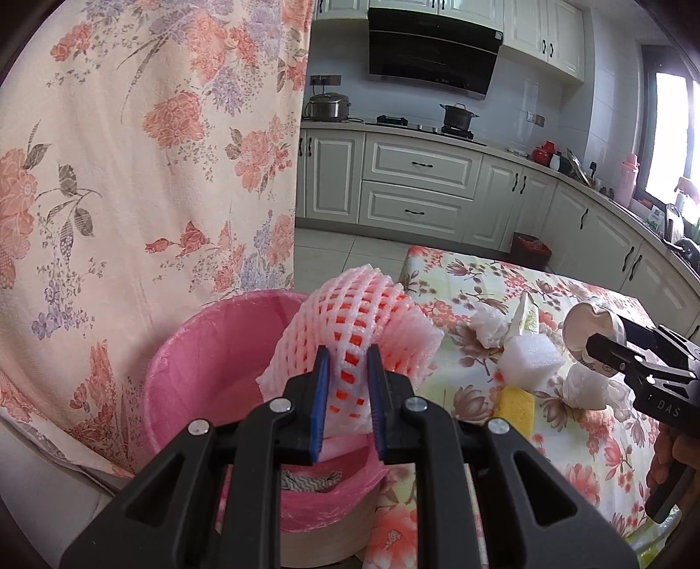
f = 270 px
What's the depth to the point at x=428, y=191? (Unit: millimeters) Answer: 1587 millimeters
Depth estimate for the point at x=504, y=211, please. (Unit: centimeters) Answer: 153.1 centimeters
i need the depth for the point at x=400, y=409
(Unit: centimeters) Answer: 7.7 centimeters
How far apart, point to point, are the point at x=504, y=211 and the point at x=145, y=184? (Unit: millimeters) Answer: 1864 millimeters
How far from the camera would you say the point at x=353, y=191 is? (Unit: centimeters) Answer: 170.0 centimeters
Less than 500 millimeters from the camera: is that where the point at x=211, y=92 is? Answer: yes
